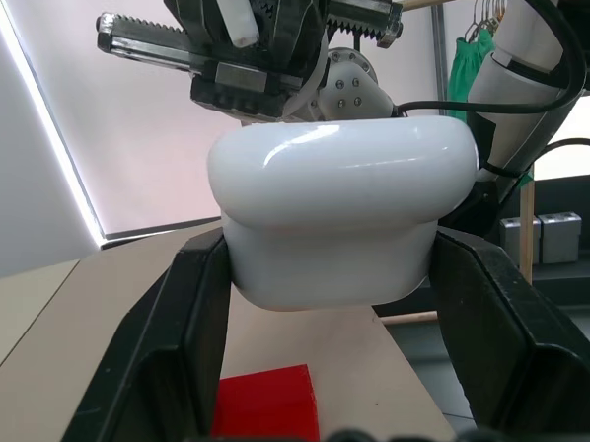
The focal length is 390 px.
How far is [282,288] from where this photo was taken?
0.09 metres

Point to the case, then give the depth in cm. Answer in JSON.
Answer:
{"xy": [339, 213], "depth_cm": 7.4}

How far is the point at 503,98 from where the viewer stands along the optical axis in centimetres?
28.5

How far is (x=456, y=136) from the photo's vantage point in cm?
7.2

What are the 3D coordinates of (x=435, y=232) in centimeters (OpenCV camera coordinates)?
(3.2, 0.3, 8.9)

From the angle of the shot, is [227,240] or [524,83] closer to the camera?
[227,240]

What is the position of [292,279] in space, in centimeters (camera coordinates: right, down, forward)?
(-0.1, 1.4, 9.1)

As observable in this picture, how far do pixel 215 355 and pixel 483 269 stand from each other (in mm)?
55

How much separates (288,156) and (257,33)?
2.79 inches

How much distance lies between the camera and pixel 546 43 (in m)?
0.25

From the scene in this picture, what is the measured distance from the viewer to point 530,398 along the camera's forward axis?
0.205 feet

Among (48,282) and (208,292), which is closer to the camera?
(208,292)

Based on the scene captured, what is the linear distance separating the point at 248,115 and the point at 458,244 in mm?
94

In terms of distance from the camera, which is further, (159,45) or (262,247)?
(159,45)

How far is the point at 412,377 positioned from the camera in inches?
11.11

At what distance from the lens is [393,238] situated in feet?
0.28

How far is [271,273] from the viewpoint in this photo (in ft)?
0.29
